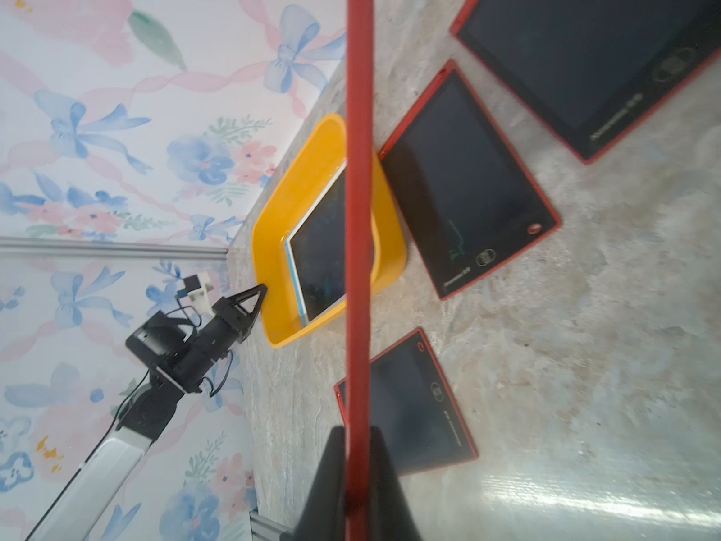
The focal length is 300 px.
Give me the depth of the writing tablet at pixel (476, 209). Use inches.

Around 13.1 inches

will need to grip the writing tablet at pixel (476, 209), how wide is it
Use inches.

Around 5.8 inches

